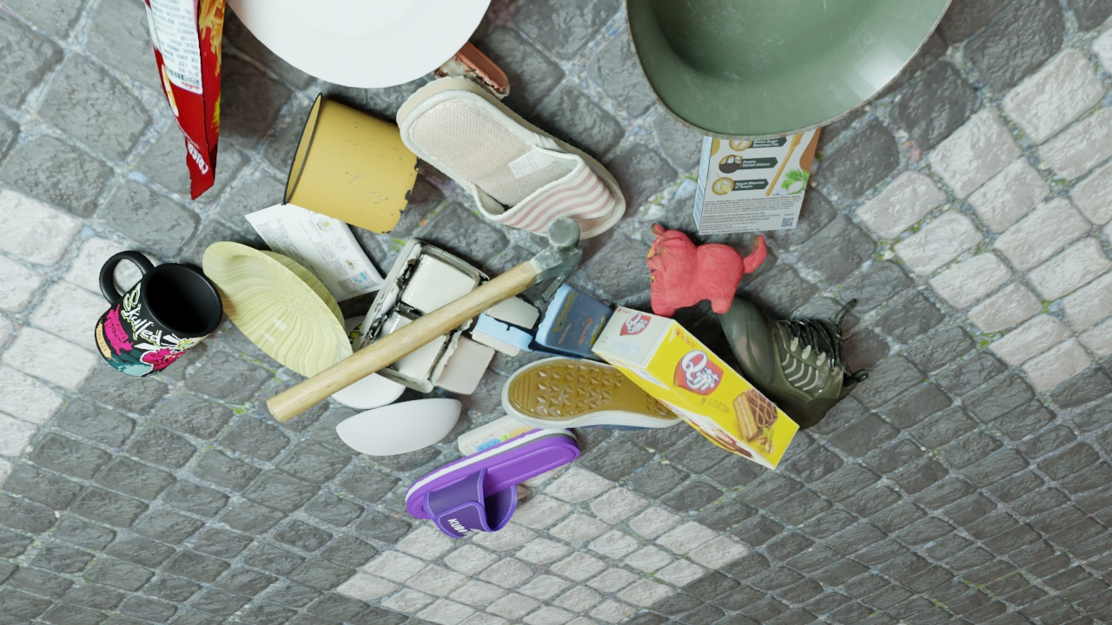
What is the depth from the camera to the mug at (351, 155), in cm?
70.9
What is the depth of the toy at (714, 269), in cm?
82.2
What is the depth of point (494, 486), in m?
1.02
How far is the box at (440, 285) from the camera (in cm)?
85.6
